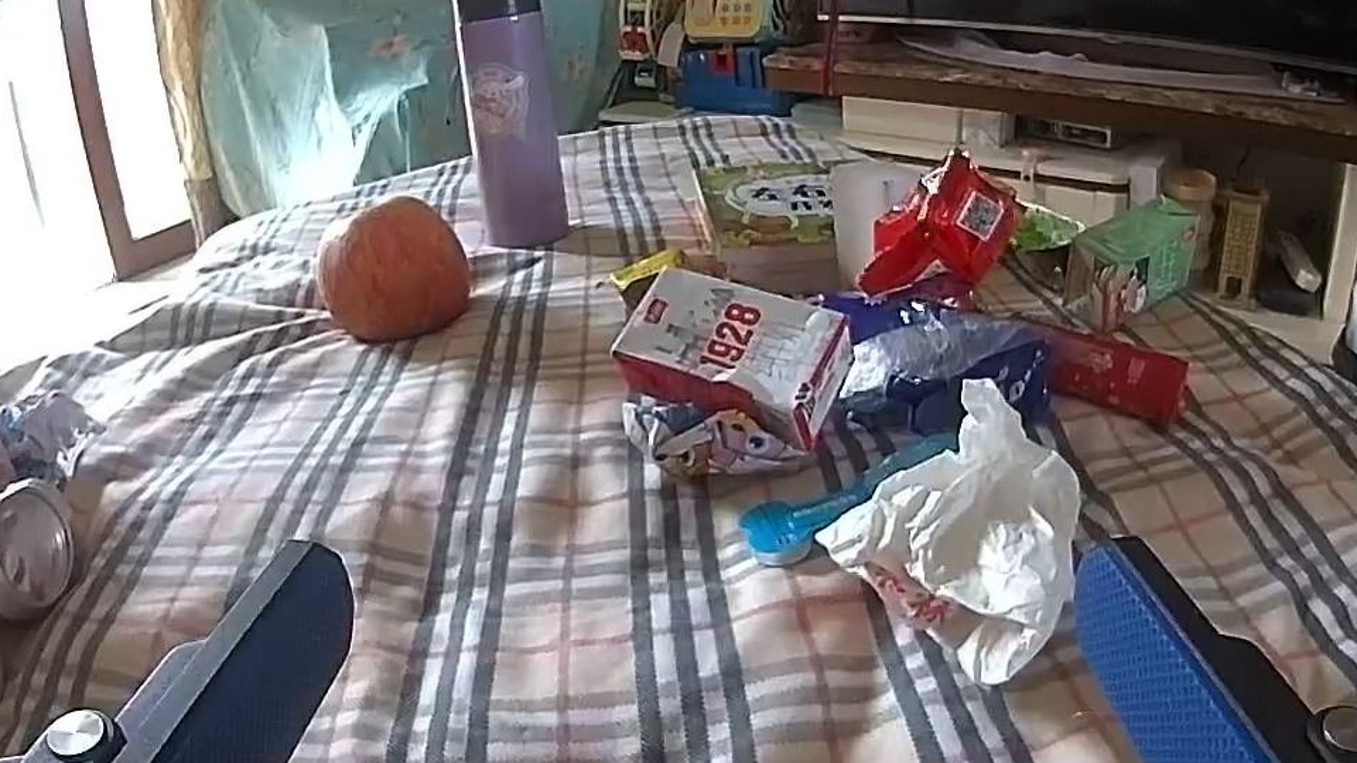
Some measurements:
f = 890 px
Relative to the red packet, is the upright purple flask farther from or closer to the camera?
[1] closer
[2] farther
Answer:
[2]
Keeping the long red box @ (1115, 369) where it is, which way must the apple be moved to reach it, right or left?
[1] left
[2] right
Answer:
[2]
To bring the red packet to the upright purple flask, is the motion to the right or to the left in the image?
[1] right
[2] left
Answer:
[2]
